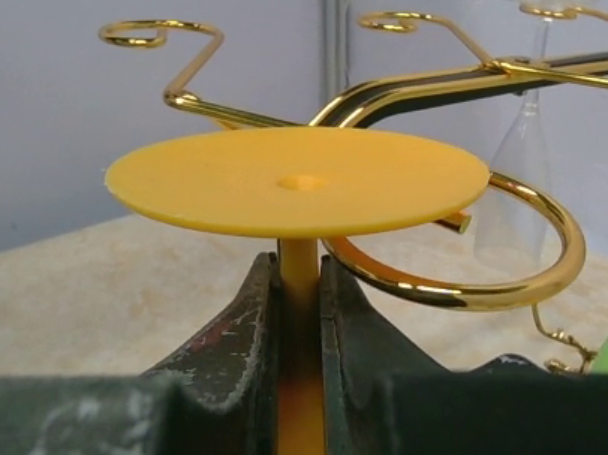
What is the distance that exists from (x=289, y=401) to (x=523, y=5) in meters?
0.390

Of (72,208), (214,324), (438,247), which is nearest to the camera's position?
(214,324)

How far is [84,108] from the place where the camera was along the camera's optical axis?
76.8 cm

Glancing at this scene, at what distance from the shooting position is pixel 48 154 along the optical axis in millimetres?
763

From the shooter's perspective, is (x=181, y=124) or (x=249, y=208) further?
(x=181, y=124)

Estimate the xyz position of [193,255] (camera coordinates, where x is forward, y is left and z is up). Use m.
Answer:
(0.681, 0.126, -0.031)

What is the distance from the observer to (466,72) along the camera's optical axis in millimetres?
250

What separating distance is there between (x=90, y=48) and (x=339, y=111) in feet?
2.051

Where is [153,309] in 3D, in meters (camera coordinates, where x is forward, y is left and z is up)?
(0.589, 0.148, -0.080)

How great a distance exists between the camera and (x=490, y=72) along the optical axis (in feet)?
0.821

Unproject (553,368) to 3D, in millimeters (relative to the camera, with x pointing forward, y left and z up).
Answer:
(489, -208, -118)

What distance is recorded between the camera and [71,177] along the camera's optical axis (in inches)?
31.13

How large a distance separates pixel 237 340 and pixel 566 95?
0.676m

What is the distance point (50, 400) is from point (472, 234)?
70.4 centimetres

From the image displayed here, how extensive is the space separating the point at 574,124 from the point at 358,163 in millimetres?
631

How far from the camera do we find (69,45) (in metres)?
0.728

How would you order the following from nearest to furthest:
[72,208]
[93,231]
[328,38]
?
[93,231], [72,208], [328,38]

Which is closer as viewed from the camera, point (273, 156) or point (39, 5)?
point (273, 156)

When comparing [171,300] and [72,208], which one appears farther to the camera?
[72,208]

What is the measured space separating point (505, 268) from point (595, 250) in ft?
0.425

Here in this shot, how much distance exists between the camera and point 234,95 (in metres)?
0.887

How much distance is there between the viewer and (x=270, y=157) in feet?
0.438

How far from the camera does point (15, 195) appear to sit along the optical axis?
757mm
